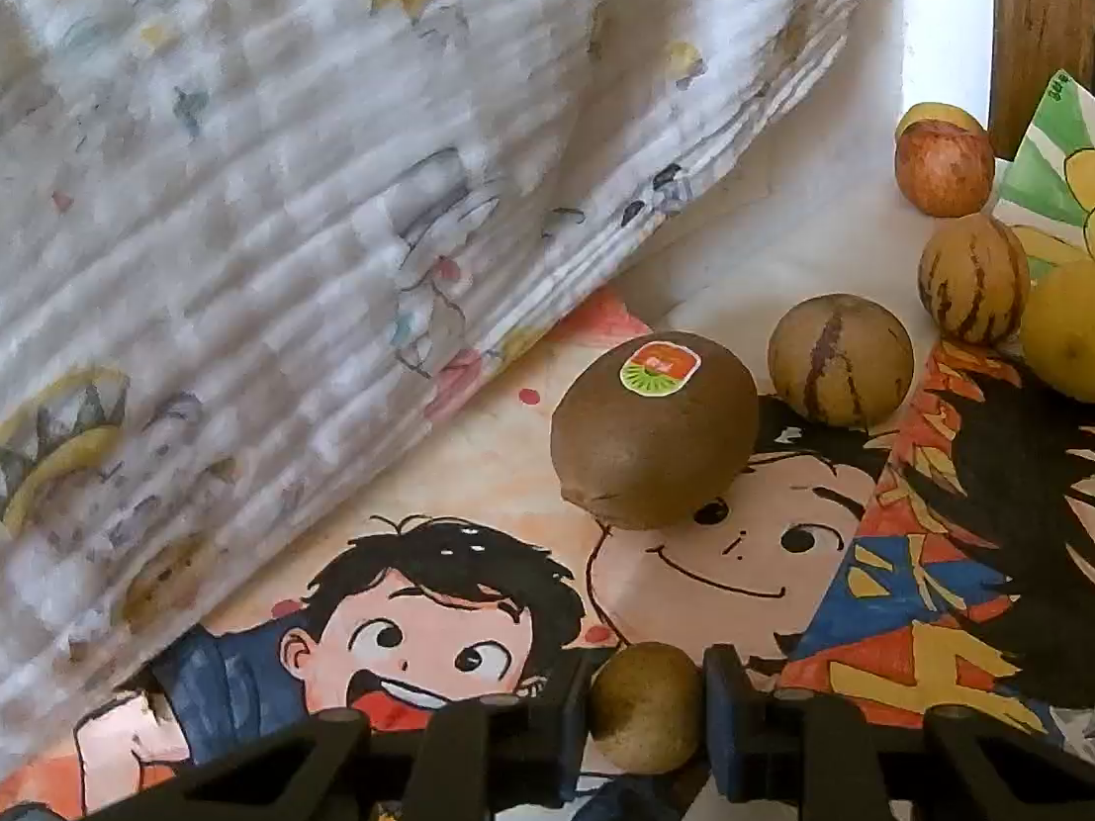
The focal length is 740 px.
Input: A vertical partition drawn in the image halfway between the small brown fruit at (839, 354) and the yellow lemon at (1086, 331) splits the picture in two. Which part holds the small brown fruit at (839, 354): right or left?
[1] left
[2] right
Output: [1]
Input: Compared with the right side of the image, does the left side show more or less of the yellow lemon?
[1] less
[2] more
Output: [1]
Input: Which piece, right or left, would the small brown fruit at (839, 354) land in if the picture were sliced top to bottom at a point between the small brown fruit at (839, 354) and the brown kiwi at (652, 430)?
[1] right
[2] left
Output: [1]
